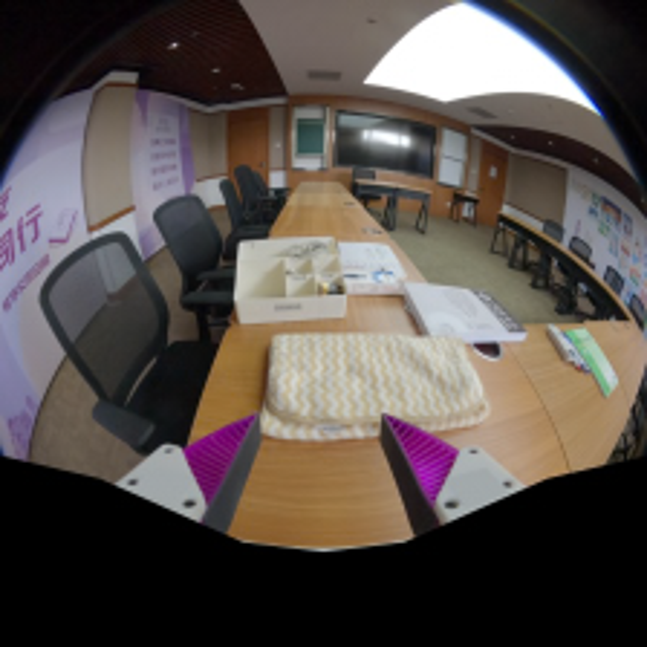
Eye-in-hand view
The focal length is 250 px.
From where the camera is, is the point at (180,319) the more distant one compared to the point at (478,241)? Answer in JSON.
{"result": false}

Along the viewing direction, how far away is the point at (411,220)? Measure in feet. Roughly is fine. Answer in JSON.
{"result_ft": 15}

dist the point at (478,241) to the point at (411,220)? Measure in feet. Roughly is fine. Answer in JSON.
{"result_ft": 4}

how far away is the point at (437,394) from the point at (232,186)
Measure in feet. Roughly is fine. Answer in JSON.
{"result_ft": 6}

